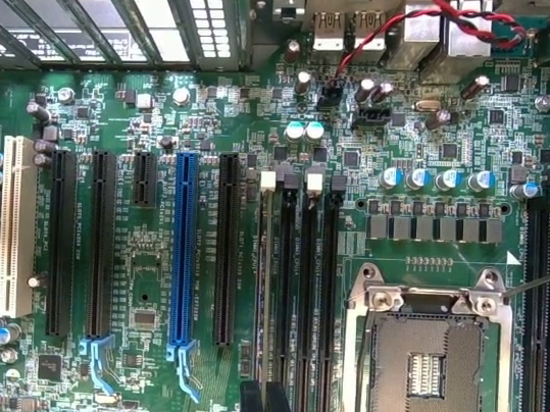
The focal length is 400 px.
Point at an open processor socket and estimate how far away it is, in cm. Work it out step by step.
Position in the image: (430, 365)
Opposite edges: (344, 364), (510, 371)
Size in pixels = √((510 − 344)² + (371 − 364)²) = 166 px
Actual size ≈ 7.7 cm
Depth = focal length × actual size ÷ size in pixels = 400 × 7.7 ÷ 166 = 18.6 cm
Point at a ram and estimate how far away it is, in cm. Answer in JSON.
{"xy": [263, 290], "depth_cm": 19.4}
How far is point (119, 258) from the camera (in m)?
0.200
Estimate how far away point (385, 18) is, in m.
0.176
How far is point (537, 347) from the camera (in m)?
0.184
